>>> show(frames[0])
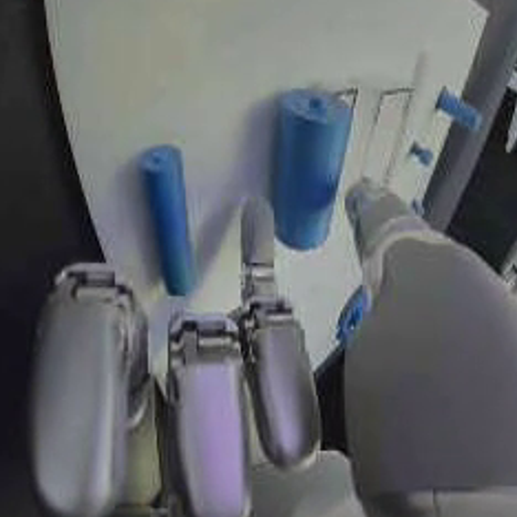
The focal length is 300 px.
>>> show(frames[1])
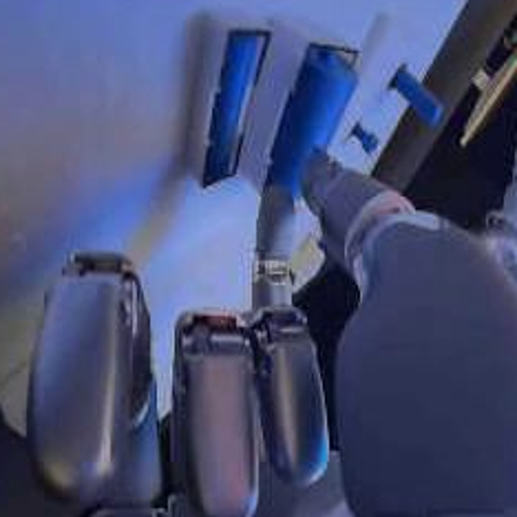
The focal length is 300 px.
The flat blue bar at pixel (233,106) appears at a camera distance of 4.3 inches.
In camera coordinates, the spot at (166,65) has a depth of 3.7 inches.
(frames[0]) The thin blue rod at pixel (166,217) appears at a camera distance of 4.1 inches.
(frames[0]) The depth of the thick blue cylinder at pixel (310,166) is 4.9 inches.
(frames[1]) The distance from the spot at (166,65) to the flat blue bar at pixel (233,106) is 1.1 inches.
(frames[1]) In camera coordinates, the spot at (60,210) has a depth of 3.7 inches.
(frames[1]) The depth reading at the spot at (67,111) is 3.1 inches.
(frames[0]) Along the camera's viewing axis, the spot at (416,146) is 9.3 inches out.
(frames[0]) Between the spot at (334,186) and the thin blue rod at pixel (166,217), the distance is 3.0 inches.
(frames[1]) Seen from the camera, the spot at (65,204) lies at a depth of 3.8 inches.
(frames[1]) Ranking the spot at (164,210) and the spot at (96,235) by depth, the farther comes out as the spot at (164,210).
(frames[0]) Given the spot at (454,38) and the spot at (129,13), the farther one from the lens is the spot at (454,38).
